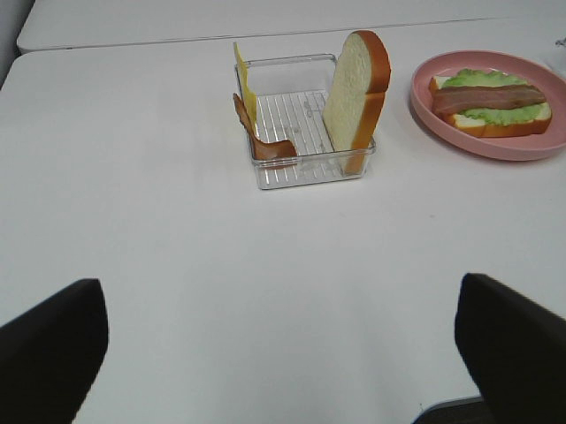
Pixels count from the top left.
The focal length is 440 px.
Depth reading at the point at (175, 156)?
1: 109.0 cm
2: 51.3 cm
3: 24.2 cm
2: 51.3 cm
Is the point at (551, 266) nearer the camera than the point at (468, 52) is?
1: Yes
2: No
1: Yes
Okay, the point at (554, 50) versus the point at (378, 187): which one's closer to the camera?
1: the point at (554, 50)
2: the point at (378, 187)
2: the point at (378, 187)
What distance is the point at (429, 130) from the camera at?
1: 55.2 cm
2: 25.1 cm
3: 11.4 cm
1: 55.2 cm
